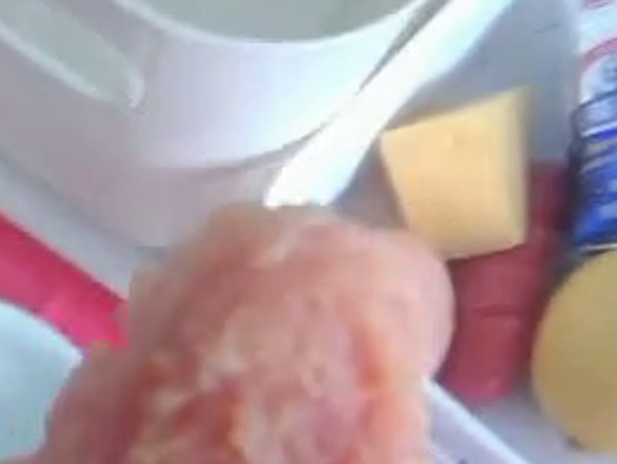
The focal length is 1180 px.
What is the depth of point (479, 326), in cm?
37.4
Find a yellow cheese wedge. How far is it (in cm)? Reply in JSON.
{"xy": [457, 166], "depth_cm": 36.1}
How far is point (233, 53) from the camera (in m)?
0.268
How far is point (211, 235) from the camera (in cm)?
11.1
